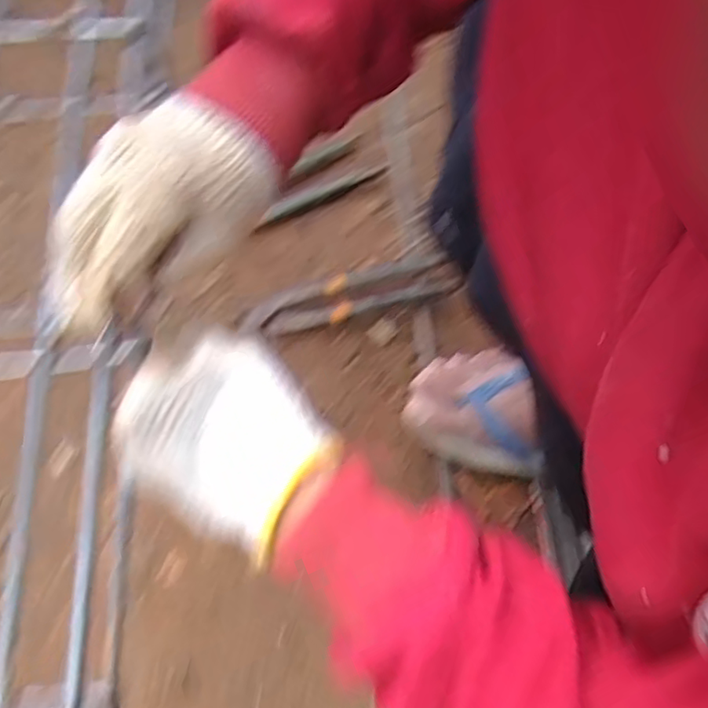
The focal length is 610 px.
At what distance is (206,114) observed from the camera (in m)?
0.287

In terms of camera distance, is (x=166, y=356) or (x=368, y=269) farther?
(x=368, y=269)

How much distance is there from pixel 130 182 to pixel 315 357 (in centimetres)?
34.6

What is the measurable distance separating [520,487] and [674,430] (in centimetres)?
36.8

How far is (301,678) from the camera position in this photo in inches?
19.95

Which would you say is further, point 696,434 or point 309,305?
point 309,305

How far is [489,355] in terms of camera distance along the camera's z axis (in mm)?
582

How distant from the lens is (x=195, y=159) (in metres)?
0.275

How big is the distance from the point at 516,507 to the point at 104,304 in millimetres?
412

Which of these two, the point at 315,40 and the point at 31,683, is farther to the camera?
the point at 31,683

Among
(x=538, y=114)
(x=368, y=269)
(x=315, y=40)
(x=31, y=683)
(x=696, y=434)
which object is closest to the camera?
(x=696, y=434)

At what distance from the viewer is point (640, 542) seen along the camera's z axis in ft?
0.743

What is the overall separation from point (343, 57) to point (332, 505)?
215 mm

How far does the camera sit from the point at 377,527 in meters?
0.257

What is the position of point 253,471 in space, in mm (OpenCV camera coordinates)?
(-43, 51, 264)

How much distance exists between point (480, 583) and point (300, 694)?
12.88 inches

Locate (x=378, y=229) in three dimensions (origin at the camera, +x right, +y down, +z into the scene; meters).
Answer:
(0.026, -0.132, 0.652)

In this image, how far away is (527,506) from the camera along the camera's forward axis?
0.557 metres

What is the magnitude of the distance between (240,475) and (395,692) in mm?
103

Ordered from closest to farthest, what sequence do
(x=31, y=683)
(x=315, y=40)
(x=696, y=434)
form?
(x=696, y=434), (x=315, y=40), (x=31, y=683)

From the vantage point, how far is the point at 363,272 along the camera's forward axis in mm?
619

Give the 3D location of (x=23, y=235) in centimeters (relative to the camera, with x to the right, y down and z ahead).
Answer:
(-33.0, -11.9, 61.2)

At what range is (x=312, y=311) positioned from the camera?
1.967 feet
